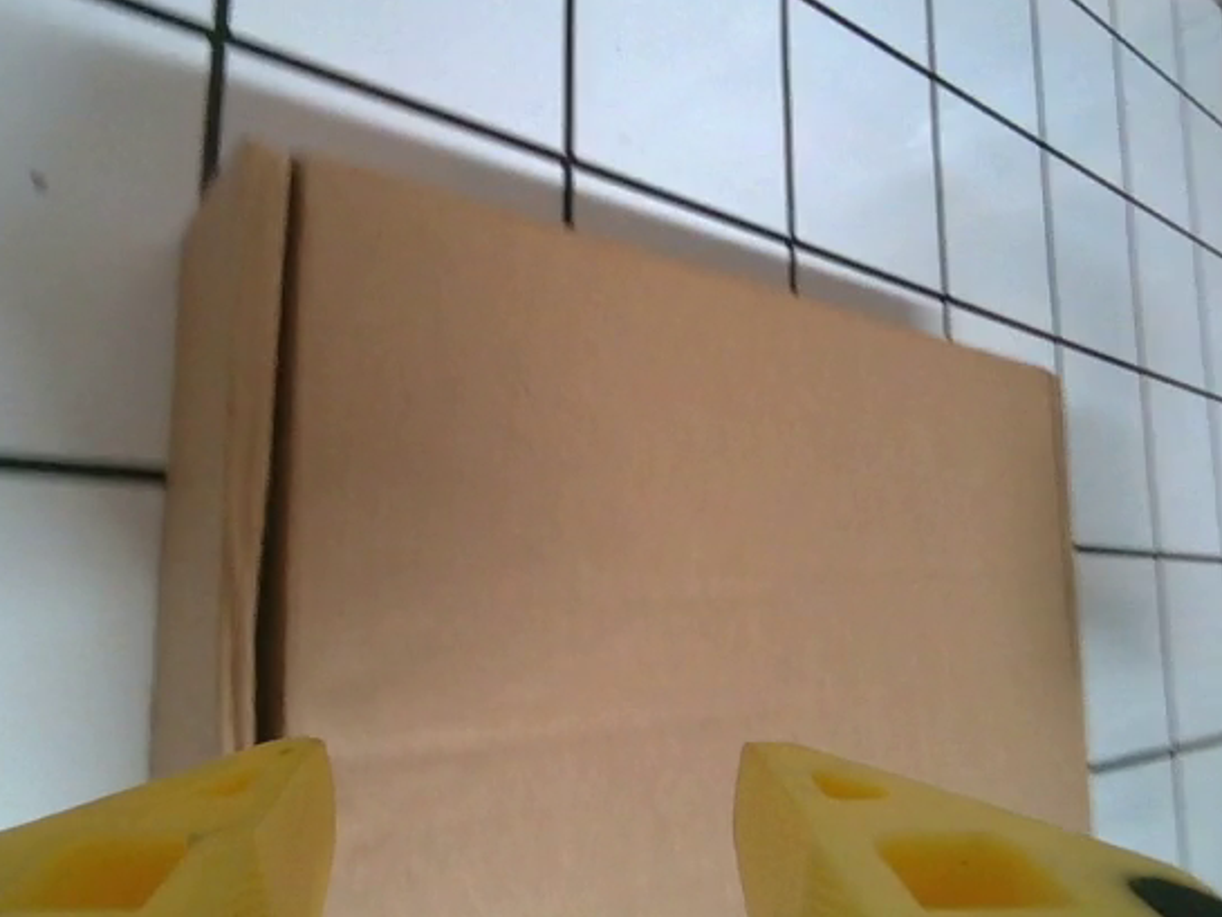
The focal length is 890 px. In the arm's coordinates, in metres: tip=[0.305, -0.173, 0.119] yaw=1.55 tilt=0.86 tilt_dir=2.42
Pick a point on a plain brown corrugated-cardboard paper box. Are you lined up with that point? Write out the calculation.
Plain brown corrugated-cardboard paper box: pixel (622, 512)
Going straight down, the gripper lands at: (309, 722)
Error right in the picture ≈ 0.066 m
Error up in the picture ≈ 0.037 m
Picture right, in the arm's axes = (cos(yaw), sin(yaw)) = (cos(1.55), sin(1.55)) = (0.021, 1.000)
Picture up, in the arm's axes = (-sin(yaw), cos(yaw)) = (-1.000, 0.021)
Move = error right × picture right + error up × picture up = 0.066 × (0.021, 1.000) + 0.037 × (-1.000, 0.021) = (-0.036, 0.067) m
Target = tip + move = (0.305, -0.173) + (-0.036, 0.067) = (0.269, -0.106) m
Length of the move = √((-0.036)² + 0.067²) = 0.076 m
Lined up (within 0.02 m)? 0.076 ≥ 0.02, so no
